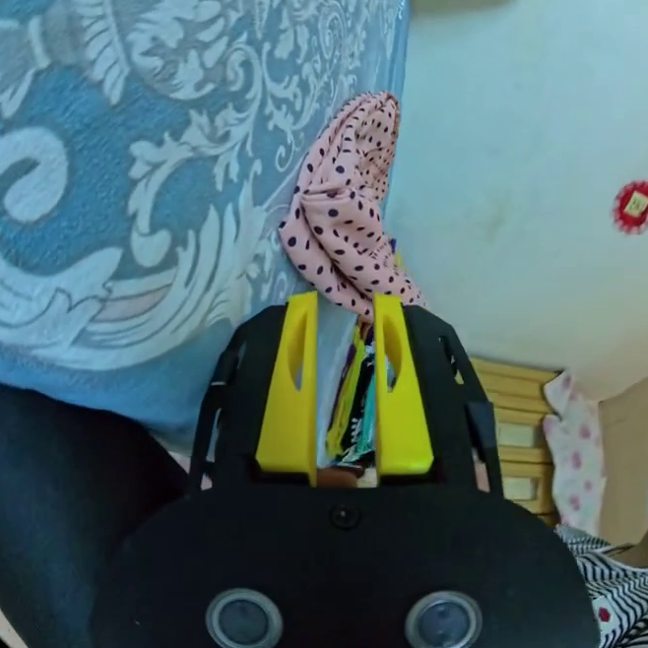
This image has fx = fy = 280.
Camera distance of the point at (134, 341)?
I'd estimate 8.6 cm.
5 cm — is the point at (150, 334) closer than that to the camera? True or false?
False.
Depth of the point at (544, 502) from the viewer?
The camera is 148.7 cm from the point at (544, 502).
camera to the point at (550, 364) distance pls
Roughly 202.3 cm.
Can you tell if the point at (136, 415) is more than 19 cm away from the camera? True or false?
False.
